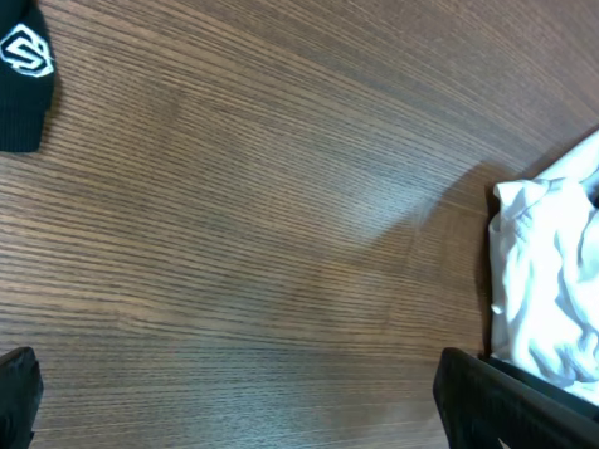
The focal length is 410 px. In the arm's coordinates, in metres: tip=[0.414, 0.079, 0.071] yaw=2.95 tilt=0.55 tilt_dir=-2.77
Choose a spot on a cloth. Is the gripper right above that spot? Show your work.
Cloth: at (565, 259)
Where the gripper would land: (144, 273)
Error right in the image ≈ 0.263 m
Error up in the image ≈ -0.016 m, after correcting for the viewing angle (in raw pixels, the point is above the landing spot)
Image right, in the arm's axes = (cos(yaw), sin(yaw)) = (cos(2.95), sin(2.95)) = (-0.982, 0.190)
Image up, in the arm's axes = (-sin(yaw), cos(yaw)) = (-0.190, -0.982)
Move = error right × image right + error up × image up = 0.263 × (-0.982, 0.190) + (-0.016) × (-0.190, -0.982) = (-0.255, 0.066) m
Goal = tip + move = (0.414, 0.079) + (-0.255, 0.066) = (0.159, 0.145) m
Length of the move = √((-0.255)² + 0.066²) = 0.263 m
Lined up (within 0.02 m)? 0.263 ≥ 0.02, so no
